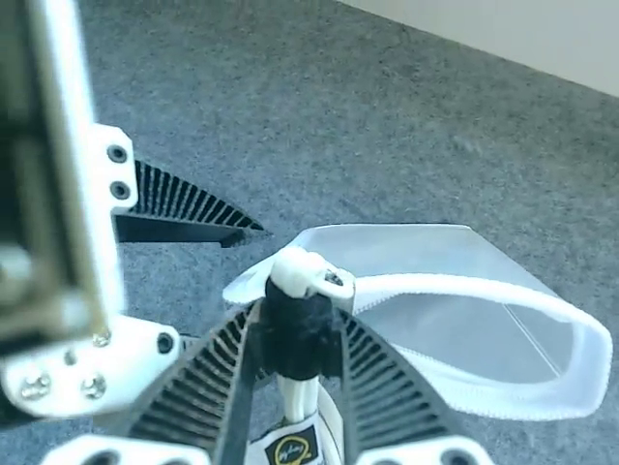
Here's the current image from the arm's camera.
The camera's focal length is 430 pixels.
- For the surface at <327, 62> and the surface at <202, 353>, how much farther from the camera is the first?
- 0.345 m.
- How far back from the lens is the surface at <264, 21>?
- 0.485 m.
- Judging by depth only, is the surface at <548, 229> nearer to the viewer than the surface at <287, 138>? Write 1 for yes and 0 for no.
- 1
- How far from the surface at <202, 353> is the surface at <287, 138>?
- 0.318 m.
- Give me the range from the camera to the surface at <512, 437>.
- 0.266 m.
